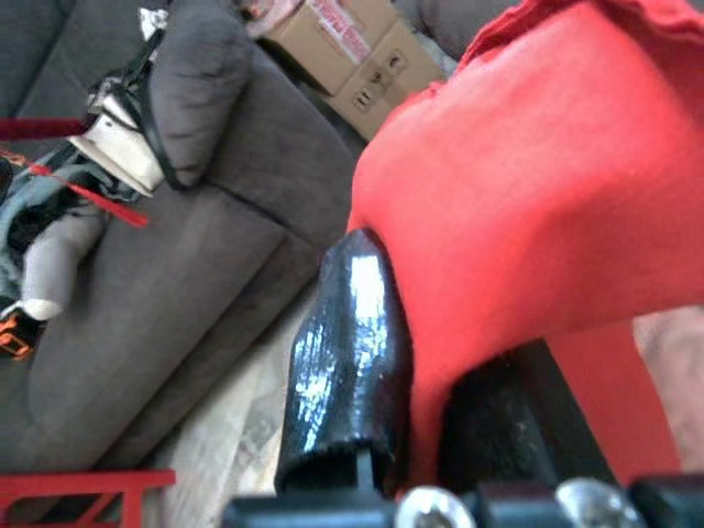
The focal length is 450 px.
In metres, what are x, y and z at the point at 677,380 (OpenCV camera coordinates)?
(0.231, 0.089, 0.312)

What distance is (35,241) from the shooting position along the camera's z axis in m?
0.901

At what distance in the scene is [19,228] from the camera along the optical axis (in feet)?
3.096

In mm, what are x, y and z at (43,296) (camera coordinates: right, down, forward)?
(-567, 77, 815)

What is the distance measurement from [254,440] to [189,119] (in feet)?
2.409

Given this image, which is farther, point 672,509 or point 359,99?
point 359,99

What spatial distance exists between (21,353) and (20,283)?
21.7cm

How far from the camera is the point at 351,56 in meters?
0.955

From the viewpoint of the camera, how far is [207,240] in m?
0.839

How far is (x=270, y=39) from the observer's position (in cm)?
91.3

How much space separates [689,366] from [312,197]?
2.265 feet

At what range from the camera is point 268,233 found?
0.891 m

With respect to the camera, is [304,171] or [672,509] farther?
[304,171]

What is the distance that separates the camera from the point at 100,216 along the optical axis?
979mm

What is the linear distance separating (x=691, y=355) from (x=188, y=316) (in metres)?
0.826

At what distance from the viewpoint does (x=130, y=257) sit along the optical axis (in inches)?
34.38

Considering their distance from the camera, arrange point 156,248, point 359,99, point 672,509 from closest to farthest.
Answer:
point 672,509
point 156,248
point 359,99

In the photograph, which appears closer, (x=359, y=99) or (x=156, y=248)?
(x=156, y=248)

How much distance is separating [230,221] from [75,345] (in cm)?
43.1

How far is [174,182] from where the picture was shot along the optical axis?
0.784 metres

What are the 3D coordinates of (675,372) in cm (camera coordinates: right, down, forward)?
(23.2, 8.4, 31.4)

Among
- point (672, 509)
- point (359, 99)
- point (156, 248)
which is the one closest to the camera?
point (672, 509)

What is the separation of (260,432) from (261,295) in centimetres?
33.4
